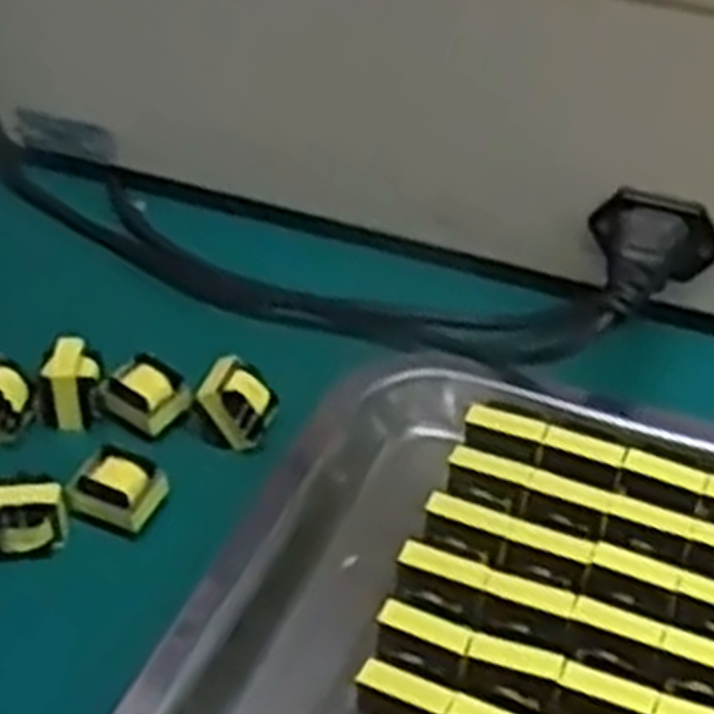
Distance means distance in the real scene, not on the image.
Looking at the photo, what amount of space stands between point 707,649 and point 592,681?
0.033 meters

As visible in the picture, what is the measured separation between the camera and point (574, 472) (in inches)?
15.79

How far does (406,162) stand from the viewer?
54.8 cm

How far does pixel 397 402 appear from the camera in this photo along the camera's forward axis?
0.437m

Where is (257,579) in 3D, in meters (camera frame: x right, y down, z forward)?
(-0.028, 0.063, 0.377)

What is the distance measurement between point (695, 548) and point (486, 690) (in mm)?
78

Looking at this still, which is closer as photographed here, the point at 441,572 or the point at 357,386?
the point at 441,572

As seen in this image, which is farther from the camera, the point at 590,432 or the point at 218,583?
the point at 590,432

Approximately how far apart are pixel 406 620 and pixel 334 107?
260 millimetres

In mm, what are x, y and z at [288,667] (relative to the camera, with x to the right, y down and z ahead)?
(-19, 86, 371)

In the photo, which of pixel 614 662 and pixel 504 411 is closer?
pixel 614 662

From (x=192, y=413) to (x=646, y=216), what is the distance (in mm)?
165

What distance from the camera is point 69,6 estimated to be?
520 mm

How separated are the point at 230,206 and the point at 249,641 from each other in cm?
24.8

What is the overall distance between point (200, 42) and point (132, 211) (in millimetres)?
73

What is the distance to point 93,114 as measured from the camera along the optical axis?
0.539 meters

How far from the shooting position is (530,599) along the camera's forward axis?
365 mm

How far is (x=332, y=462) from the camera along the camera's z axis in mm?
411

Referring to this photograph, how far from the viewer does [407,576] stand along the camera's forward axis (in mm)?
372

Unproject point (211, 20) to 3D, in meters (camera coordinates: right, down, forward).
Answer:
(-0.058, -0.134, 0.531)

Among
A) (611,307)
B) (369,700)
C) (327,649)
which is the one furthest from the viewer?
(611,307)

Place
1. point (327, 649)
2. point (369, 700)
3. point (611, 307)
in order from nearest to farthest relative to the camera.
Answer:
point (369, 700) < point (327, 649) < point (611, 307)

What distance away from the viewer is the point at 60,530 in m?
0.404
